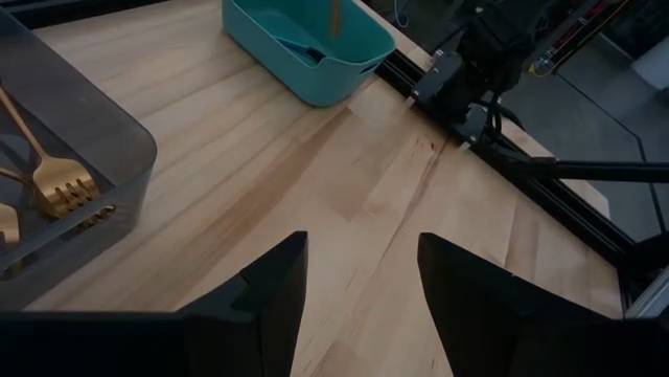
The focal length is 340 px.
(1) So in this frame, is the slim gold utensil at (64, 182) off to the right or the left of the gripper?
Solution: Left
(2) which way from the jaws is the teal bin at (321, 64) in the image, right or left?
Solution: Left
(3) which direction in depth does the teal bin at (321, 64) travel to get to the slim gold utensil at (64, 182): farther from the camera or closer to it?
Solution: Closer
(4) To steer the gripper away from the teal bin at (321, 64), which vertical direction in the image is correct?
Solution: Down
